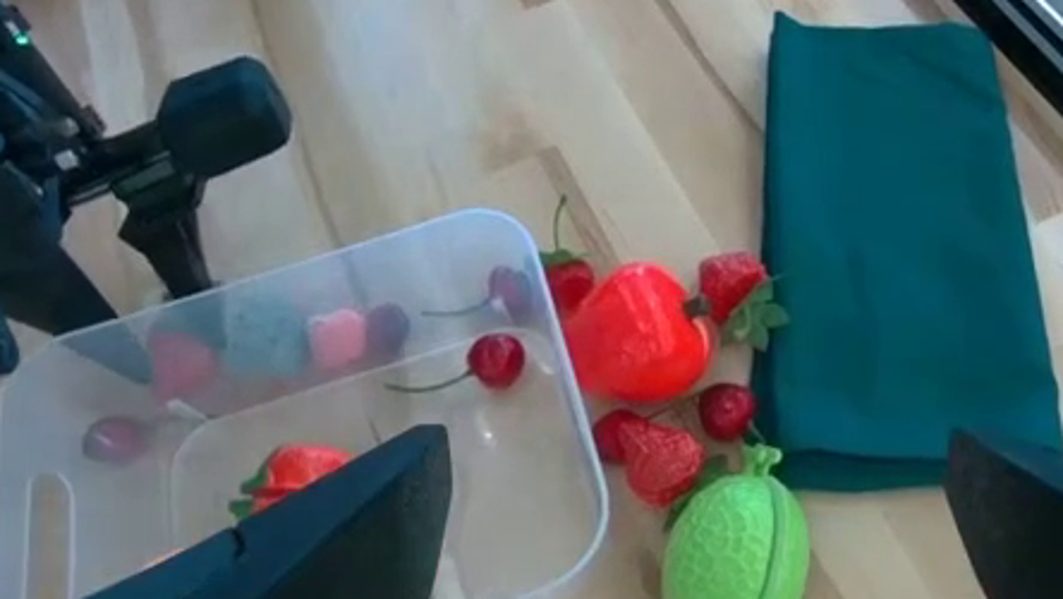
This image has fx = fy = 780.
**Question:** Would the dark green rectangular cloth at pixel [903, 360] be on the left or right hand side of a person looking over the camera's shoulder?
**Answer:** Right.

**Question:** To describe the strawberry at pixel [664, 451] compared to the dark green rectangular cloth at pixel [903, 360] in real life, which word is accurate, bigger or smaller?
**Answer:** Smaller.

